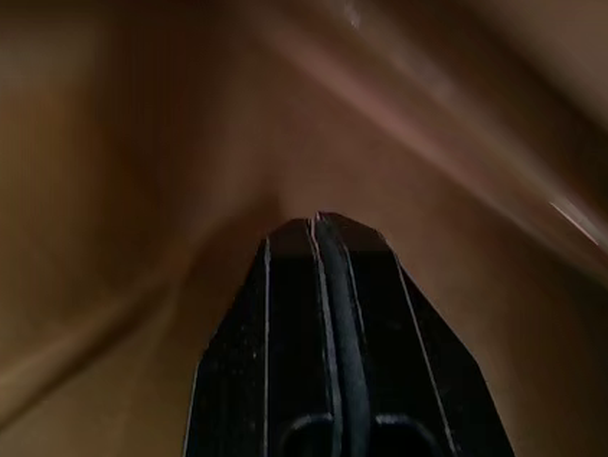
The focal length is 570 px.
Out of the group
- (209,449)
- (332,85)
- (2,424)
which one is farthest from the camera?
(332,85)

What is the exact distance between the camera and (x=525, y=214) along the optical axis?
0.400 ft

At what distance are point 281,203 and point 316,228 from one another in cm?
2.4

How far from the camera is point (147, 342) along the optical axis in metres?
0.092

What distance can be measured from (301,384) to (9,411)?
0.048 meters

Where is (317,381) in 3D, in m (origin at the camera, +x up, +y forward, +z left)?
(-0.017, 0.064, -0.001)

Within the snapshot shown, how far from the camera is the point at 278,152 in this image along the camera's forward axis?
0.368 ft

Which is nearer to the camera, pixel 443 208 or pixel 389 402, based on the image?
pixel 389 402

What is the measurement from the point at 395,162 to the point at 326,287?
51 mm

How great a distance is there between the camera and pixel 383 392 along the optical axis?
6.3 centimetres

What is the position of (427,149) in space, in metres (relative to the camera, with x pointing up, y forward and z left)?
(0.017, 0.120, -0.025)

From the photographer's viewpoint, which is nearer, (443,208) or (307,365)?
(307,365)

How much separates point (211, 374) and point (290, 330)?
1.0 centimetres

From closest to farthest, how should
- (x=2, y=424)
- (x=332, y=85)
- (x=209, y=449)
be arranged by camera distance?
1. (x=209, y=449)
2. (x=2, y=424)
3. (x=332, y=85)

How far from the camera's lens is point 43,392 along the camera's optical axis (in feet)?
0.277

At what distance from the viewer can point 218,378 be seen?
0.064 m

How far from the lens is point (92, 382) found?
0.286ft

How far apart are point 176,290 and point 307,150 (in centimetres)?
3.8

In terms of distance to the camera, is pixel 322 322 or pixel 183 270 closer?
pixel 322 322

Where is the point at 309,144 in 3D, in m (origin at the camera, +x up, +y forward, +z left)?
(0.017, 0.114, -0.001)

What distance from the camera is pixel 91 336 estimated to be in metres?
0.090

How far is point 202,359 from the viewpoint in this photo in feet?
0.217
